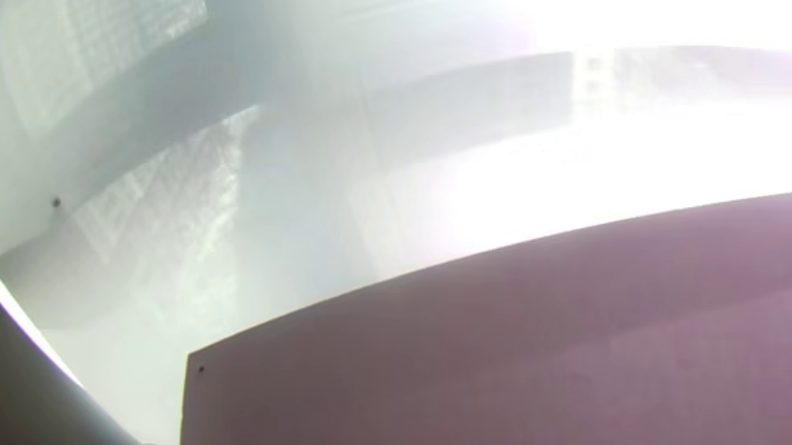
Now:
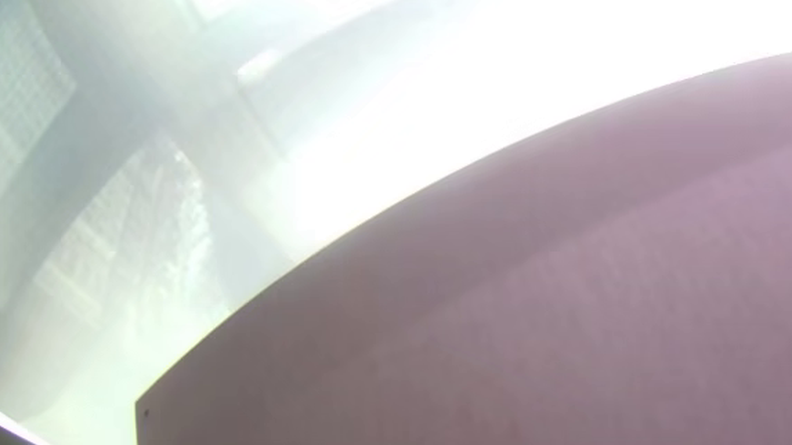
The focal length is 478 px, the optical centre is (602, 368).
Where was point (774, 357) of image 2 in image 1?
out of view
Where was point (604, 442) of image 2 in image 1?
out of view
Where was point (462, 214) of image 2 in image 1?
[571, 274]
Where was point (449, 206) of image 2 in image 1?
[560, 263]
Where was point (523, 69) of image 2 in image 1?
[631, 151]
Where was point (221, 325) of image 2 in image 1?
[308, 309]
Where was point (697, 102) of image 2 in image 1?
[779, 220]
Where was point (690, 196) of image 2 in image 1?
[767, 304]
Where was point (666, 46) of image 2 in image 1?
[757, 160]
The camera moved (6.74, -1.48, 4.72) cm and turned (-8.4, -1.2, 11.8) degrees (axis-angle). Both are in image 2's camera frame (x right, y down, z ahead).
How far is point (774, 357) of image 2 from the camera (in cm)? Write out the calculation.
Same point in image 1: out of view, so can't triangulate
Estimated depth ≈ 28.2 cm
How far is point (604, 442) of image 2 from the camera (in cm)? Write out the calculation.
Same point in image 1: out of view, so can't triangulate
Estimated depth ≈ 26.8 cm
